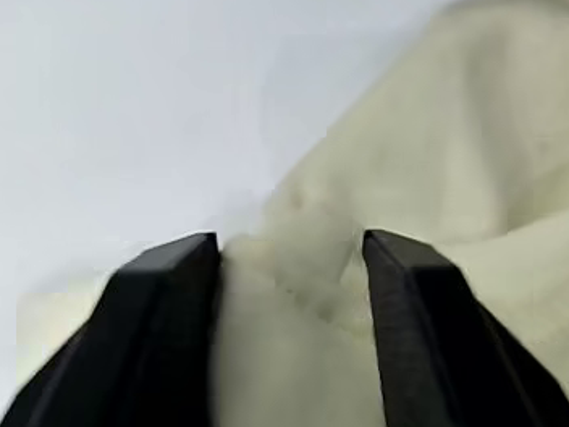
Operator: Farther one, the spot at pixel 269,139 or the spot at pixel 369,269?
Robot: spot at pixel 269,139
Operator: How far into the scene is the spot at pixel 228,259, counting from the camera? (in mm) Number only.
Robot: 102
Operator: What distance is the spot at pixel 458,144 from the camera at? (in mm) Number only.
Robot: 115
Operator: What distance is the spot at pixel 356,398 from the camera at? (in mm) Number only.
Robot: 80
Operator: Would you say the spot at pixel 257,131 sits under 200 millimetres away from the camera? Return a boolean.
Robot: True
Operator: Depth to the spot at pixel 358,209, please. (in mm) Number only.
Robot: 112
